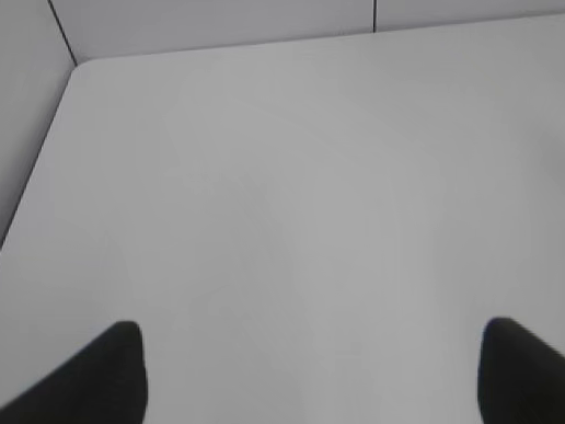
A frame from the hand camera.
the point at (546, 190) distance from viewpoint: 490mm
true distance the point at (214, 414) to the point at (348, 252): 172mm
range the point at (149, 8) to the point at (495, 93): 437mm
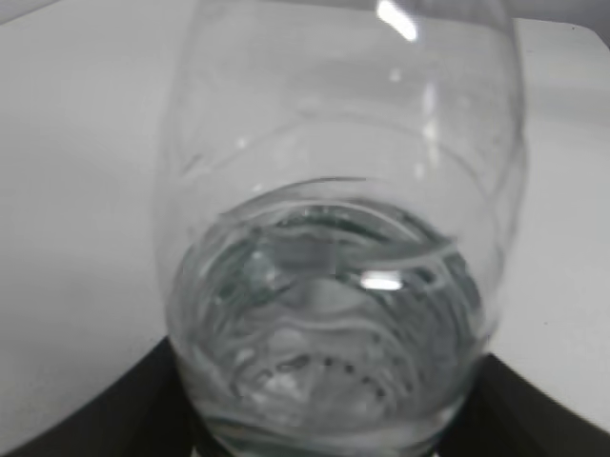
the point at (48, 82) distance from viewpoint: 368mm
true distance the point at (410, 221) to the point at (48, 82): 301mm
range the point at (159, 443) to the point at (438, 167): 252mm
